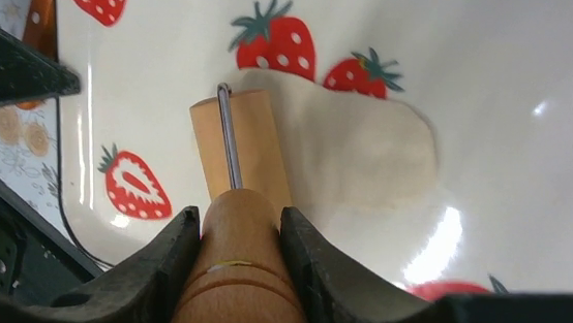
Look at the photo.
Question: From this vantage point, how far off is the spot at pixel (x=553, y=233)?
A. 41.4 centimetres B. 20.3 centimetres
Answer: B.

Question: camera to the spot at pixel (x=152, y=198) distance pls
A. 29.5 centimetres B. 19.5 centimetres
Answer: A.

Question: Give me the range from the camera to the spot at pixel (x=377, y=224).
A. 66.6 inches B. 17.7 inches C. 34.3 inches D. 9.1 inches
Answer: D.

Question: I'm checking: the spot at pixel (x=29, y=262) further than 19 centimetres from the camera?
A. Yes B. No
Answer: A.

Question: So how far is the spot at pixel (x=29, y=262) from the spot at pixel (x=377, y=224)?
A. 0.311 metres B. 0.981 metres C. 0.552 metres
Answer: A.

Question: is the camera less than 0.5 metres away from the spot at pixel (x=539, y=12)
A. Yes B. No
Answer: A.

